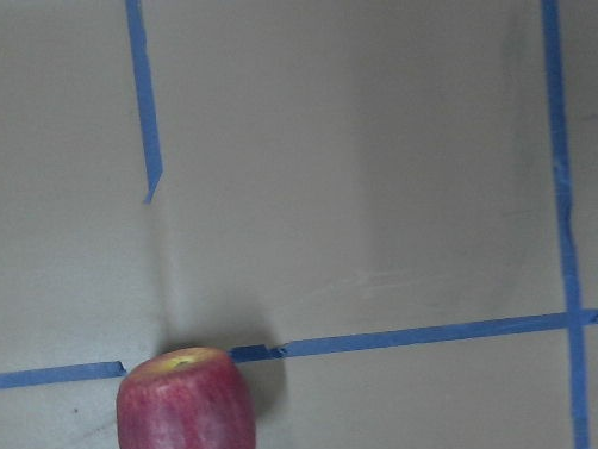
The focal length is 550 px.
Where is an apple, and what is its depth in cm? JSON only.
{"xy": [182, 404], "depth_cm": 28.2}
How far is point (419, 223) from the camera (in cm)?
33.2
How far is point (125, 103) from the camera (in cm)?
32.8
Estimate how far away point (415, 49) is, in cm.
32.3
